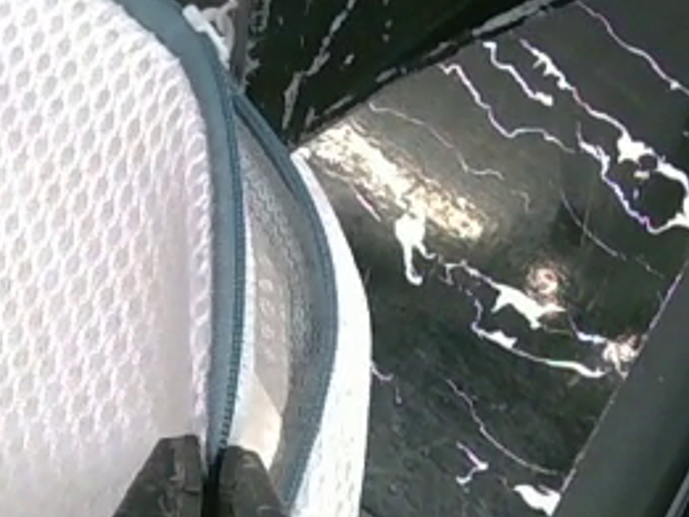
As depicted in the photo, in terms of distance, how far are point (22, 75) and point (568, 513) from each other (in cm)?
20.9

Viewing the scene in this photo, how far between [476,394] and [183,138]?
163 mm

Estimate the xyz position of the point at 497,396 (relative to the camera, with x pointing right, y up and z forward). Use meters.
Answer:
(0.044, -0.041, 0.302)

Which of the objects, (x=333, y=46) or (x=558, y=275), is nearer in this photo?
(x=333, y=46)

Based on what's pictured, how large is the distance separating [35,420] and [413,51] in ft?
0.275

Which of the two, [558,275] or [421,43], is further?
[558,275]

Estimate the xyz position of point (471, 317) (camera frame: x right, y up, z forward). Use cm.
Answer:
(3.6, -1.8, 30.5)

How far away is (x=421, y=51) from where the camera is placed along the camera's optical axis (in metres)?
0.170

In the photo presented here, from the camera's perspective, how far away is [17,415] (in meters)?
0.153

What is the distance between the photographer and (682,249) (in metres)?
0.334

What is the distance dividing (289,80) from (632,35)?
20.6 centimetres

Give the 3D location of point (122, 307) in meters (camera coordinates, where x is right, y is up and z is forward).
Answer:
(-0.034, -0.008, 0.156)

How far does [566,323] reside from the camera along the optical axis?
0.315m

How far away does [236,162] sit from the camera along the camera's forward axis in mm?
159

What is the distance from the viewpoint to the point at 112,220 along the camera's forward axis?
16.0cm

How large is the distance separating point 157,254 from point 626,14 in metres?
0.238

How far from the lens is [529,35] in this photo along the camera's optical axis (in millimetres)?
334

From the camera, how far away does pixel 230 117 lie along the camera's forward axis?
0.534 ft

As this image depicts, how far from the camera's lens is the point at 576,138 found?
0.331m

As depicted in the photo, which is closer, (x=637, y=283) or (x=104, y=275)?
(x=104, y=275)

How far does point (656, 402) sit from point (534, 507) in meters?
0.054
